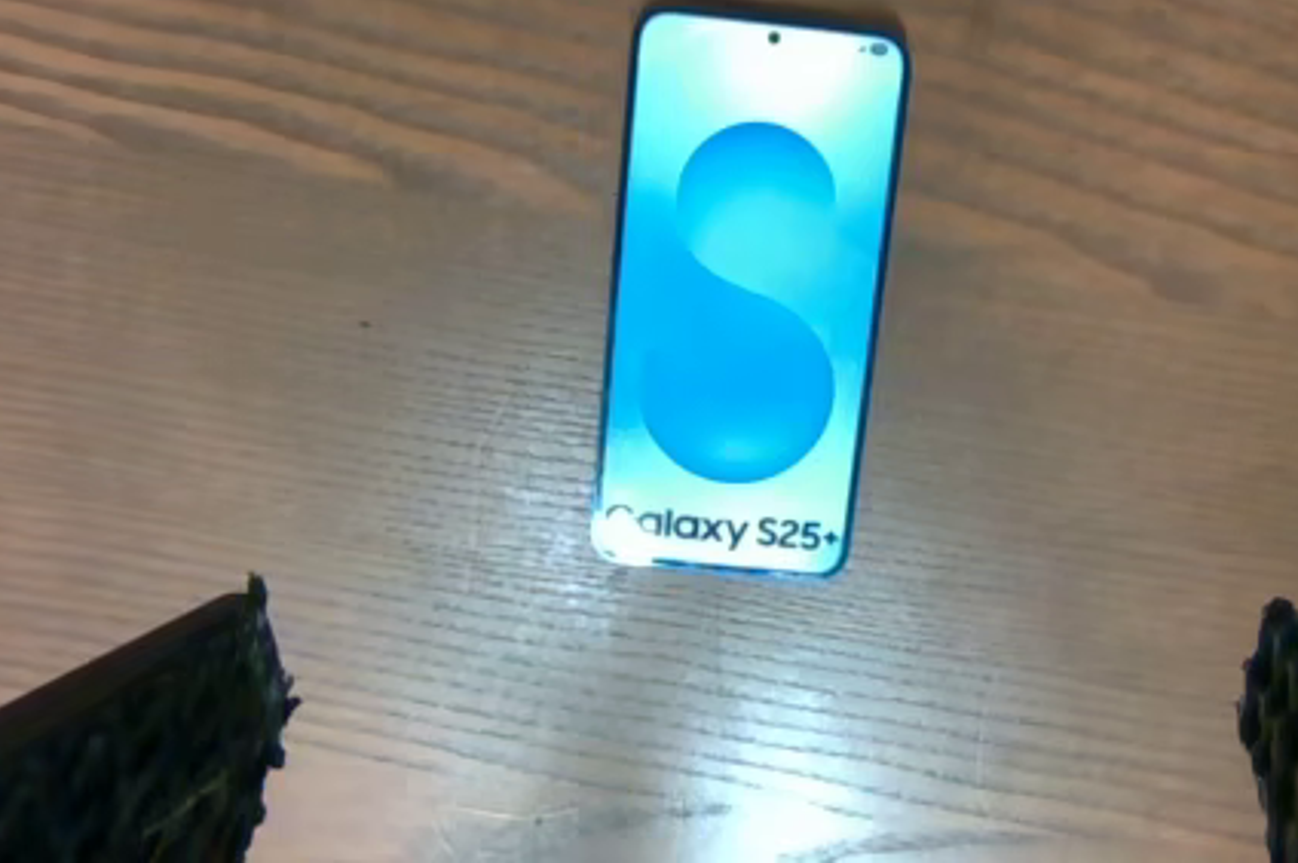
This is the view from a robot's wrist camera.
Input: Measure the phone for me, longest side. Answer in millimetres.
Output: Somewhere around 159mm.
Input: Estimate how far from the lens the phone is. Answer in millimetres.
Output: Around 267mm.
Input: What's the phone's width, in millimetres?
Output: Just about 74mm.
